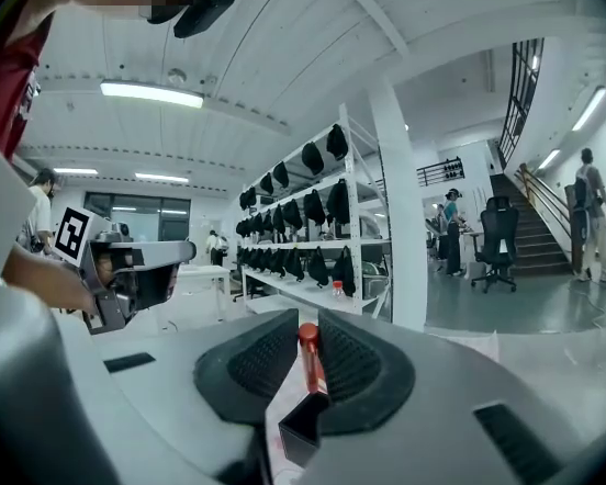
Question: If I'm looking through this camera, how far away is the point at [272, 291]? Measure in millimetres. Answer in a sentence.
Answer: The depth of the point at [272, 291] is 3193 mm.

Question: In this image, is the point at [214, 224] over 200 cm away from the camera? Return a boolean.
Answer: True

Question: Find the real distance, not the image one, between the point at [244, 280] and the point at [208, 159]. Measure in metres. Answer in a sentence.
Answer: Between the point at [244, 280] and the point at [208, 159], the distance is 2.820 m.

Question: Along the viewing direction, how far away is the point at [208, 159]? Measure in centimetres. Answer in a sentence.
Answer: The point at [208, 159] is at a depth of 320.8 cm.

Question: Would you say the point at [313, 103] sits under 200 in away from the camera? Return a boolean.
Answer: True

